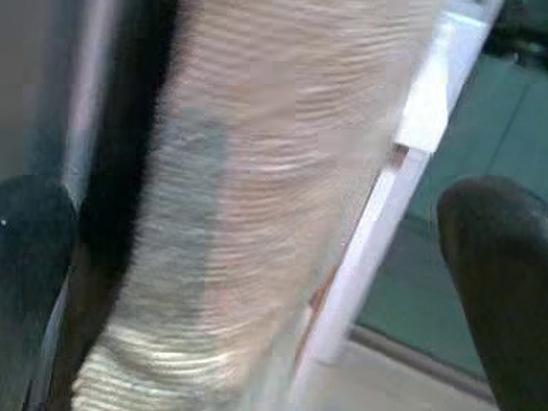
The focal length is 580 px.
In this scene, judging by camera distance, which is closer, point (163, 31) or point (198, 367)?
point (163, 31)

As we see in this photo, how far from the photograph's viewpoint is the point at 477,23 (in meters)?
0.945

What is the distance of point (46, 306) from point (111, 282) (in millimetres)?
11

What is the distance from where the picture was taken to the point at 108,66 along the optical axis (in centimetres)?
7.9

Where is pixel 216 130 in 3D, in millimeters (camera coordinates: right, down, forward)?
(-8, -11, 82)

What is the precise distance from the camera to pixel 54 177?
0.098m

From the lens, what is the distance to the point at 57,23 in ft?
0.278

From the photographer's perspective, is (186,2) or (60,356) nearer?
(186,2)

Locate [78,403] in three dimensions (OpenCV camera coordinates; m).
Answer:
(-0.035, 0.035, 0.103)

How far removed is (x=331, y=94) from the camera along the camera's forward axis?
0.086 meters

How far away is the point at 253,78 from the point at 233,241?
2.8 centimetres

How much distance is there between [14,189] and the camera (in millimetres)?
85

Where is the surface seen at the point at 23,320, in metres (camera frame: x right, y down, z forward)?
(-0.035, 0.016, 0.080)

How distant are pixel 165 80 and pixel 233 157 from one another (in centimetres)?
1.5

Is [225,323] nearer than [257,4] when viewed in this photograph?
No

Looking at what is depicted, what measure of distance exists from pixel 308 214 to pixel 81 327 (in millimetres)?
43

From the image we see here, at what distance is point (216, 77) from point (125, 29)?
0.014 m

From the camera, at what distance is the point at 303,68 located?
0.081 metres

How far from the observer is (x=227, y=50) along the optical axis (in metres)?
0.077

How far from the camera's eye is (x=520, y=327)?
82 millimetres
